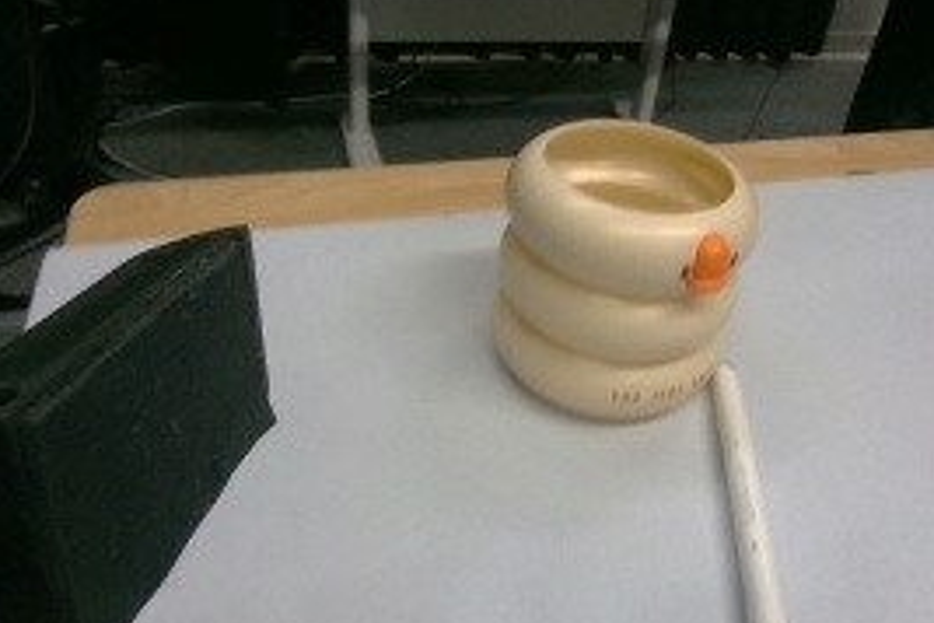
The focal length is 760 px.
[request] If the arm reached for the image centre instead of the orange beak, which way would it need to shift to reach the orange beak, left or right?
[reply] Right
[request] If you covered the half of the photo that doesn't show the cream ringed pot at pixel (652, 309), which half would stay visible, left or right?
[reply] Right
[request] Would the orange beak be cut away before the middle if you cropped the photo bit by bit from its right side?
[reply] Yes
